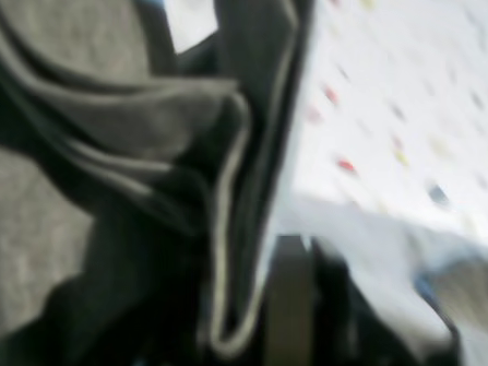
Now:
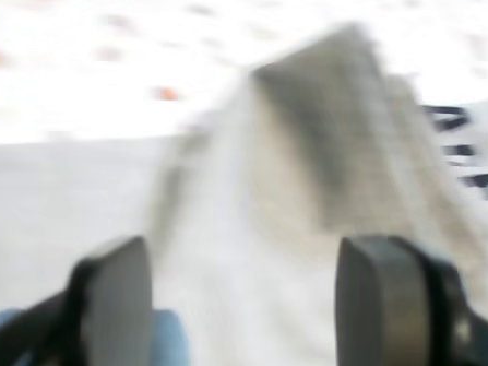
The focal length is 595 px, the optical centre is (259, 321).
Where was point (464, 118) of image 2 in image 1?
out of view
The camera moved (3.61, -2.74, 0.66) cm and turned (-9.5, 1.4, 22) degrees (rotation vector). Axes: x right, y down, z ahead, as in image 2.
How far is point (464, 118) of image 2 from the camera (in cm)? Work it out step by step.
In image 1: out of view, so can't triangulate
Depth by eye ≈ 29.6 cm
